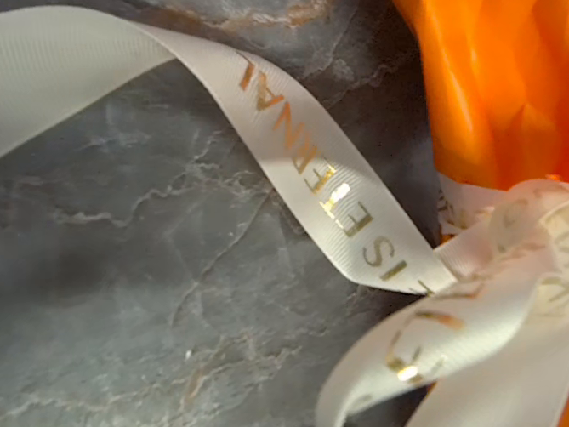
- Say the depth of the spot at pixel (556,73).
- 15.5 centimeters
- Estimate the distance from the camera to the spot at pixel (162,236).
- 14.8 centimeters
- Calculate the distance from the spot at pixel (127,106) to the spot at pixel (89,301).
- 4.3 centimeters
